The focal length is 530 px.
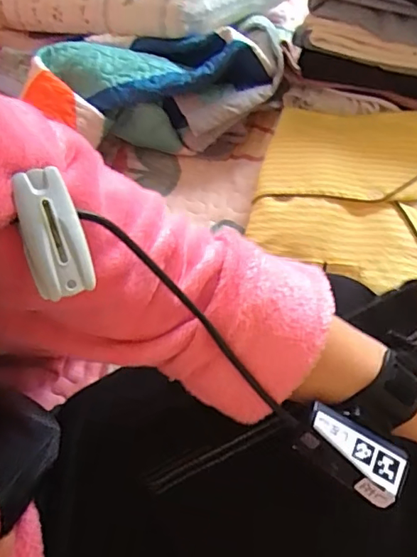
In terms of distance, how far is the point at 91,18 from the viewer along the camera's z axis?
2.393ft

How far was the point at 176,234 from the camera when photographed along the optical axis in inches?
11.93

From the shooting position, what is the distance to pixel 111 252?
0.272 metres

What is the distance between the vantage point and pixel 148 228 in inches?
11.39

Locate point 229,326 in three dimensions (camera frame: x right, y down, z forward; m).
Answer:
(0.012, 0.029, 0.318)

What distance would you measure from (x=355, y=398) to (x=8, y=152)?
10.06 inches

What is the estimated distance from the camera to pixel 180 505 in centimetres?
42.8

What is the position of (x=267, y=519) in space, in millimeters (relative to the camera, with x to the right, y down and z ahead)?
(47, 191, 429)

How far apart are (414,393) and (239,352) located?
11.8 cm

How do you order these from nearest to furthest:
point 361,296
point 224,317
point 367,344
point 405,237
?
point 224,317 → point 367,344 → point 361,296 → point 405,237

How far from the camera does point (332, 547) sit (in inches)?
16.56

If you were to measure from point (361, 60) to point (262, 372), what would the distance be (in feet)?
1.521

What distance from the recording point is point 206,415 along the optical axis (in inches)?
16.79

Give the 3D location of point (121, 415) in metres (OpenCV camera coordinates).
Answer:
(-0.075, 0.117, 0.458)

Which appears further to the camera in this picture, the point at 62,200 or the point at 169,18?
the point at 169,18

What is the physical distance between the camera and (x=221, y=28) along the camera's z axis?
2.110 ft

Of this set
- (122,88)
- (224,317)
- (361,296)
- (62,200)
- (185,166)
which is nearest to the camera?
(62,200)

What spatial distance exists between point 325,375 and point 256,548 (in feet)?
0.564

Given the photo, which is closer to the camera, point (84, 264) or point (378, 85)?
point (84, 264)

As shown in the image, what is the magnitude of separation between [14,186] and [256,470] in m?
0.310

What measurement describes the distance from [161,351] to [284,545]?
0.211 metres

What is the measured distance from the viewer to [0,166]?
22.7 cm

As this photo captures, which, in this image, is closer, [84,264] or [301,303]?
[84,264]
